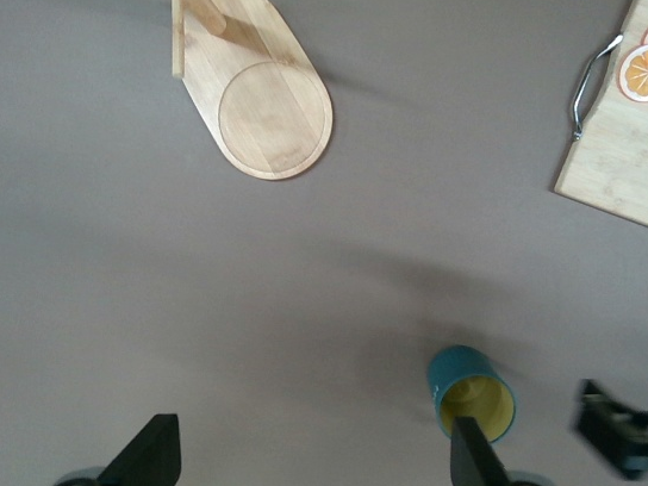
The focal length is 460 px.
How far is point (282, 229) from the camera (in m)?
0.547
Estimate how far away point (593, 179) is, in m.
0.510
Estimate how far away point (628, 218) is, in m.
0.520
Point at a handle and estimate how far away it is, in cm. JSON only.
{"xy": [210, 12], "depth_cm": 45.9}
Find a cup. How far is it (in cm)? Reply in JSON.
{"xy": [450, 367], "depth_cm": 51.1}
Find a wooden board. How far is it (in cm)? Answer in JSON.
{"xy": [257, 91], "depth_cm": 51.5}
